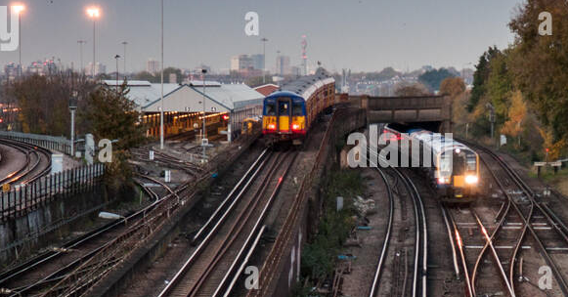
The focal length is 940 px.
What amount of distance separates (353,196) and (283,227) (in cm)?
1441

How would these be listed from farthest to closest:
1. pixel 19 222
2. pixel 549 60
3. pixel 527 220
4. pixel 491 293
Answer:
1. pixel 549 60
2. pixel 527 220
3. pixel 19 222
4. pixel 491 293

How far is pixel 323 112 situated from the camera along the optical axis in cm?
6946

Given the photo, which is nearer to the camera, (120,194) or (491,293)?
(491,293)

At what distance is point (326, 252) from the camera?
1274 inches

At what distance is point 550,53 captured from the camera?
56462mm

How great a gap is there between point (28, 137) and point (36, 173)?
74.6 feet

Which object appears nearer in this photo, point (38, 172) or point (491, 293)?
point (491, 293)

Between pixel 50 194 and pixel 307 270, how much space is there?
11.3 meters

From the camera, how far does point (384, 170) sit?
210 ft

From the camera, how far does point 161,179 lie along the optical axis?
4783 centimetres

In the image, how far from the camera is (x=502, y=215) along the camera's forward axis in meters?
42.2

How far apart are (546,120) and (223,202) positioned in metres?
28.7

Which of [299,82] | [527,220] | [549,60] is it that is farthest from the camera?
[299,82]

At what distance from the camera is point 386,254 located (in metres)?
34.8

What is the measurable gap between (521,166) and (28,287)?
151 ft

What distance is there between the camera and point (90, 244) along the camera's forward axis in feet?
110

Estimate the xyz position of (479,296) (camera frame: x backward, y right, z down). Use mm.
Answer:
(-27641, 5854, 4446)

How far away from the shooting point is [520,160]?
228 feet

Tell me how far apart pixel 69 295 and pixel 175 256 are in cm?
741

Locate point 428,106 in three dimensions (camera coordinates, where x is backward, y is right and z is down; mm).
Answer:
(-73058, 11303, -3271)

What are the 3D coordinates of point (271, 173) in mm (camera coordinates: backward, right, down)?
(-46990, -598, 1244)

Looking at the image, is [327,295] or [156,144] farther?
[156,144]
